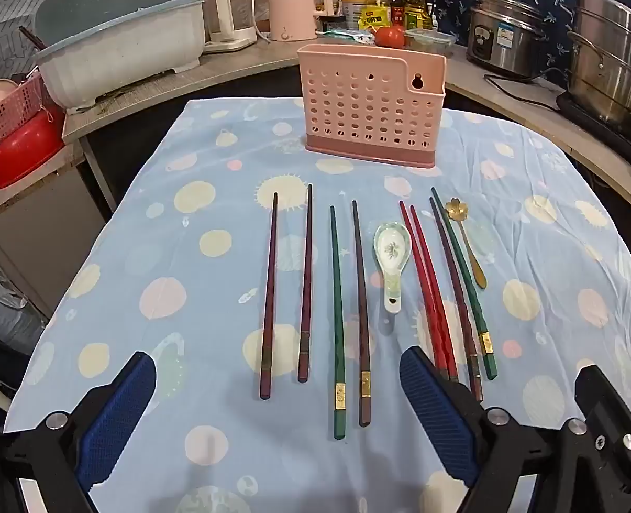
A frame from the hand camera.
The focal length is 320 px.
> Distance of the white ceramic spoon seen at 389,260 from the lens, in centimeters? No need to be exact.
30
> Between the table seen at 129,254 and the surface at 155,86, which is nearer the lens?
table seen at 129,254
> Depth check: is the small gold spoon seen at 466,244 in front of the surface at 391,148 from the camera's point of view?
Yes.
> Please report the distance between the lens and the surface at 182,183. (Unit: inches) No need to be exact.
15
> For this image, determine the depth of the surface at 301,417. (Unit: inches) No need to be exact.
8
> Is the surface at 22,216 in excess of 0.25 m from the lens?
Yes.
